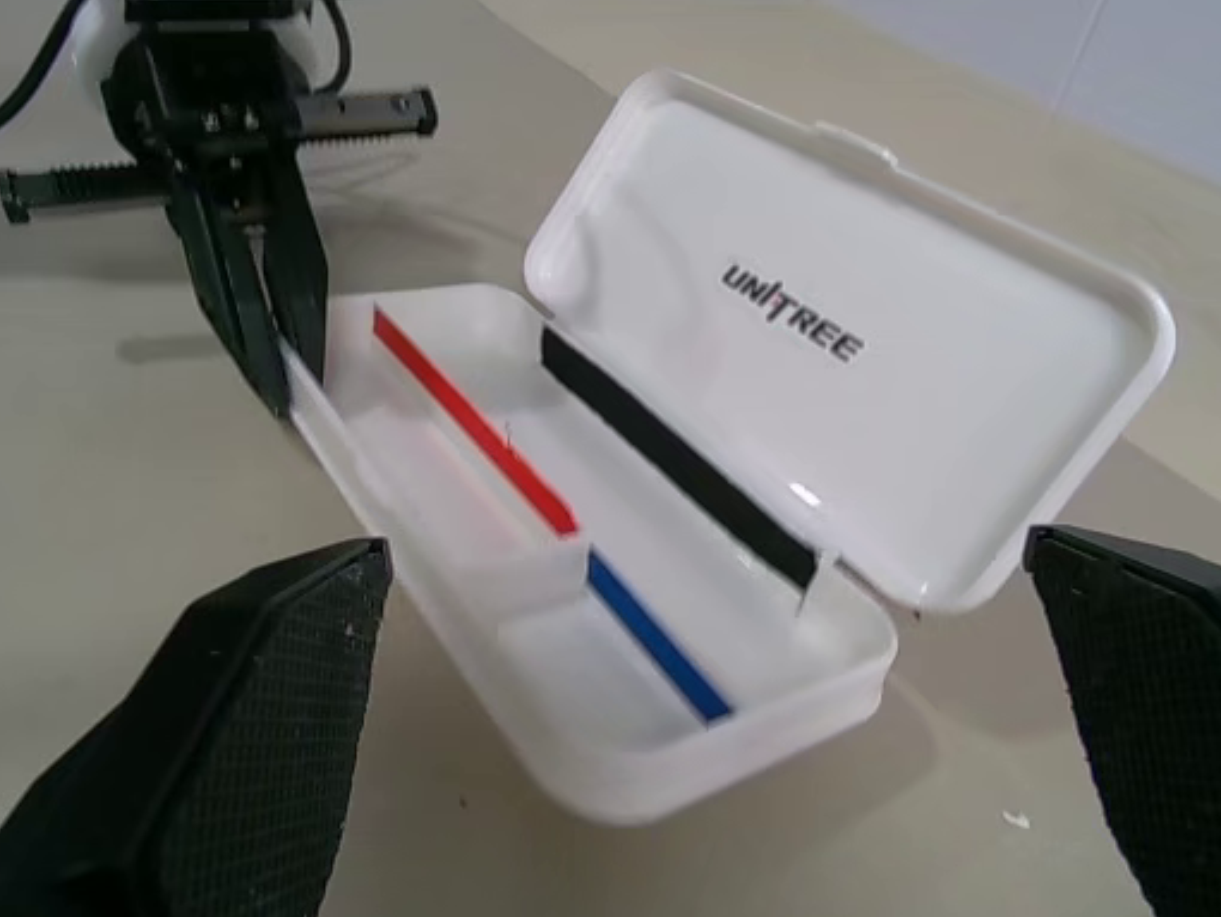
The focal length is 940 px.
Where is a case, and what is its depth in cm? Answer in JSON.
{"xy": [803, 386], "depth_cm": 25.8}
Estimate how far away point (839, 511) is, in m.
0.243
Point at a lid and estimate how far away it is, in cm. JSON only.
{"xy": [903, 365], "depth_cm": 24.0}
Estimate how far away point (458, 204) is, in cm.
40.3
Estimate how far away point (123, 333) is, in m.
0.285
